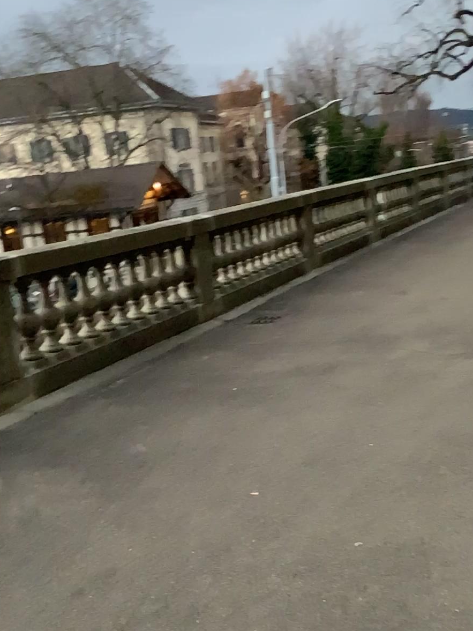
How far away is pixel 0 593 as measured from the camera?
10.4ft

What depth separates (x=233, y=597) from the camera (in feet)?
9.54

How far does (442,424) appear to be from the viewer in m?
4.50

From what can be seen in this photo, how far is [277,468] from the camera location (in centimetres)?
412

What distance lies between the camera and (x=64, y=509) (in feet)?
13.0

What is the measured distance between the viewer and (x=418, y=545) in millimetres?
3103

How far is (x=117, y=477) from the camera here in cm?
434

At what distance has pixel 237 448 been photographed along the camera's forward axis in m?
4.52

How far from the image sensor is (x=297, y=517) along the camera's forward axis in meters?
3.50
